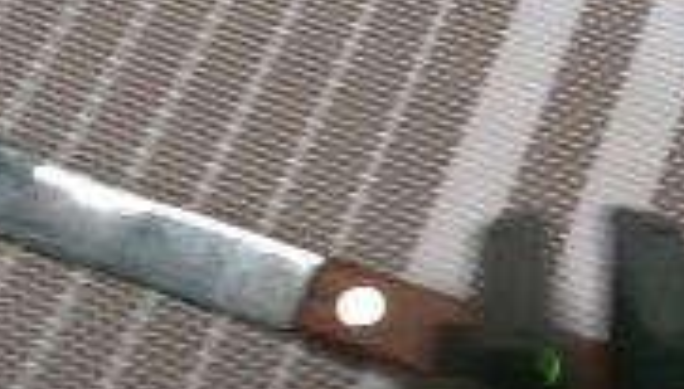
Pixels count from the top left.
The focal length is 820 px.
(1) Guess how far the knife at 73,217 is from the lens.
A) 244 millimetres
B) 149 millimetres
Solution: B
(2) Of point 655,232 and point 251,292, which sits deeper in the scene?
A) point 251,292
B) point 655,232
Solution: A
(3) From where this photo was taken, how far away is point 107,224?
A) 70 millimetres
B) 102 millimetres
C) 148 millimetres
Solution: C
(4) Work out how far the knife at 73,217 is from point 107,224.
Solution: 6 millimetres
(5) Can you tell how far point 137,387 is from the camera?
A) 90 millimetres
B) 322 millimetres
C) 211 millimetres
D) 138 millimetres
Solution: D
(6) Along the viewing direction, how far away is point 572,168?
A) 136 millimetres
B) 255 millimetres
Solution: A
